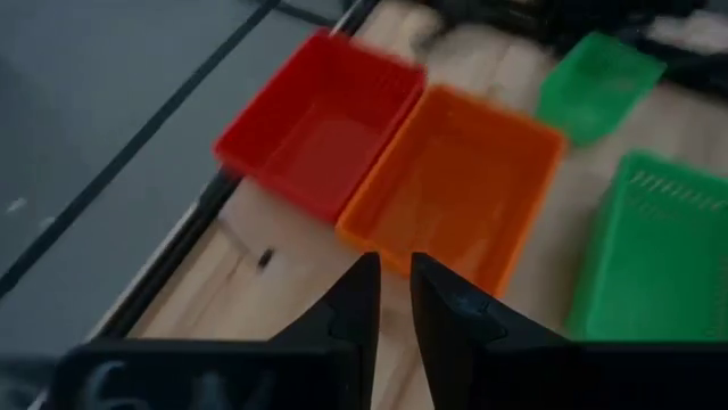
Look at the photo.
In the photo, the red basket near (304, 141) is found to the left of the gripper.
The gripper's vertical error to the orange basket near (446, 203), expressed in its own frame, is 0.048 metres down.
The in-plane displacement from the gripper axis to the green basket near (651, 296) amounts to 0.212 metres right and 0.107 metres down.
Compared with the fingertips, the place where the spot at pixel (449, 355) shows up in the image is lower.
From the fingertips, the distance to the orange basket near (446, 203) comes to 0.215 metres.
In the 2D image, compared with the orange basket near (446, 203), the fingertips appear lower.
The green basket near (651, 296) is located 0.280 metres from the end effector's fingertips.
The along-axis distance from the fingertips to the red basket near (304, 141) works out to 0.253 metres.
